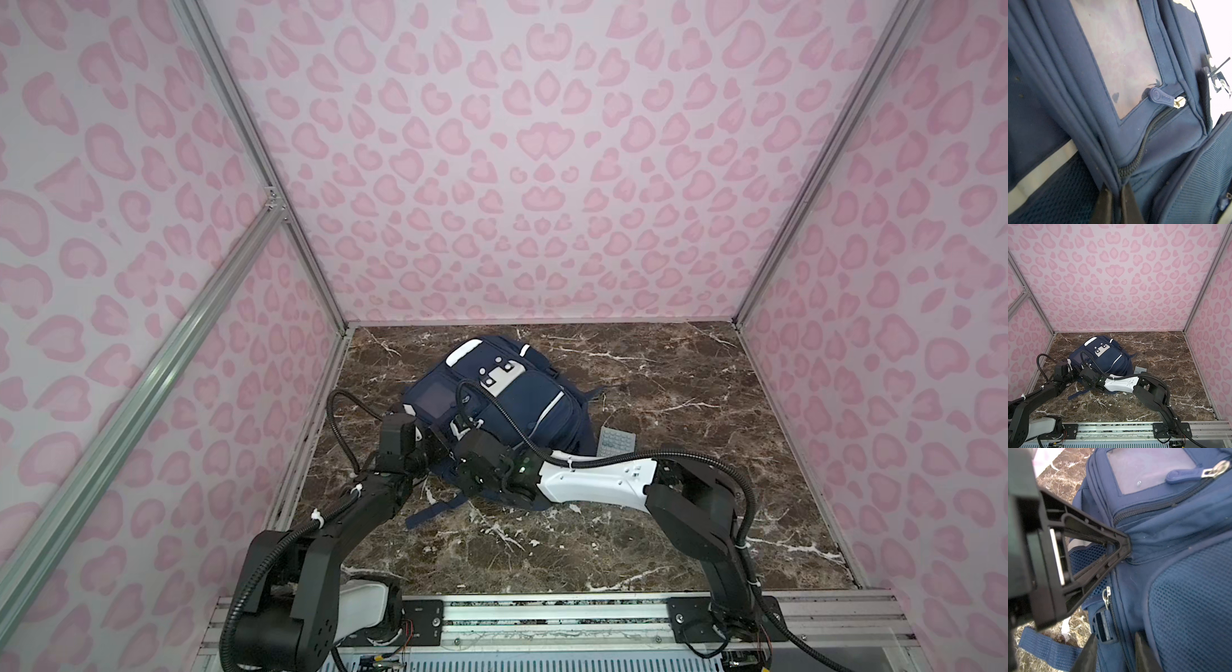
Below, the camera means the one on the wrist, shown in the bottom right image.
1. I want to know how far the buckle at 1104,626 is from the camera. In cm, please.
12.1 cm
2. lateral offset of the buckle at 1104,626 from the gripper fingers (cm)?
Left 0.9 cm
